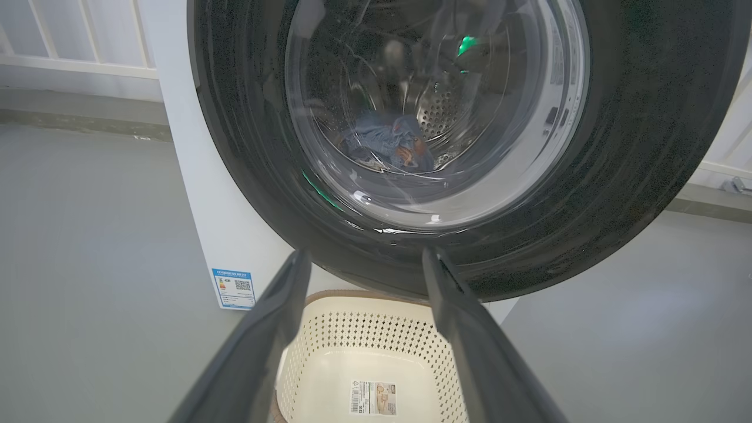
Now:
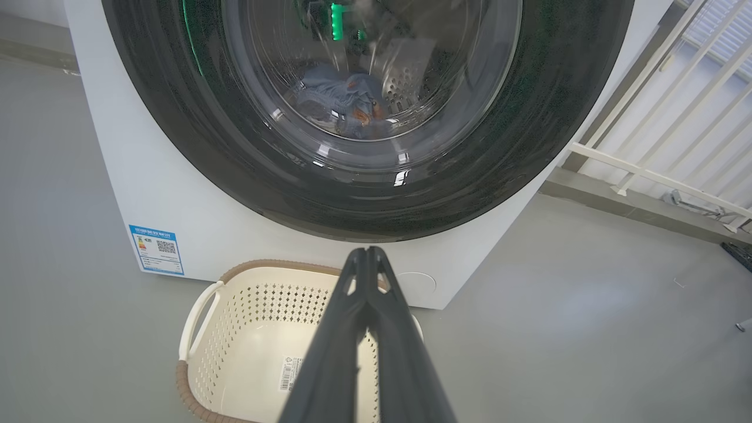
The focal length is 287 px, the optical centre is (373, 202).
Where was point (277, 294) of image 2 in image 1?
[340, 321]
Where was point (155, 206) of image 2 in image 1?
[233, 251]
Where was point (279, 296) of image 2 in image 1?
[342, 323]
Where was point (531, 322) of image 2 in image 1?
[594, 334]
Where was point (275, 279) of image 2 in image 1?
[339, 307]
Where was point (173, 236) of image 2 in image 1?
[248, 275]
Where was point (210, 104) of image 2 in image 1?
[280, 163]
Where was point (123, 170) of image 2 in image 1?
[208, 223]
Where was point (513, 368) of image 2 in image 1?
[580, 382]
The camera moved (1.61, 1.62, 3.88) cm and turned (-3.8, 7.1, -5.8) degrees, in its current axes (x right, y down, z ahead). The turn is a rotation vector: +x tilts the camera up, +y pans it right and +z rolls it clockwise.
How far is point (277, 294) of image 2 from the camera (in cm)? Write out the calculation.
Match in image 1: (340, 321)
Lens distortion: small
With the camera's turn undone = (340, 321) rotated by (3.8, -7.1, 5.8) degrees = (294, 296)
Shift in x = 294 − 277 = 17 px
Pixels from centre = 294 − 373 = -79 px
Depth = (focal length × move right − pixels from centre × move ahead) / shift = (287 × 1.61 − (-79) × 3.88) / 17 = (462.07 − (-306.52)) / 17 = 768.59 / 17 = 45.2 cm
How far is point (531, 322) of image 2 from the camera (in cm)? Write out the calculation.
Match in image 1: (594, 334)
Lens distortion: too large to triangulate
Estimated depth ≈ 63.6 cm
